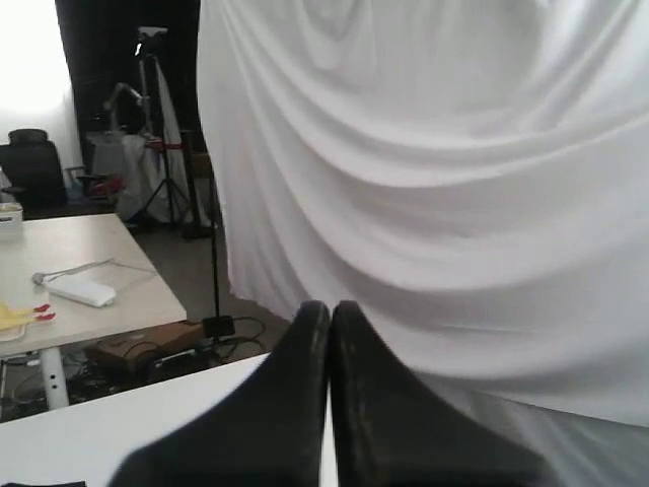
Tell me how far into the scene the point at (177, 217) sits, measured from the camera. 4.74 meters
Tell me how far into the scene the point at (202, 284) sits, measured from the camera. 3.52 meters
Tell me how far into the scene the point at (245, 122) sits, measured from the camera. 2.22 meters
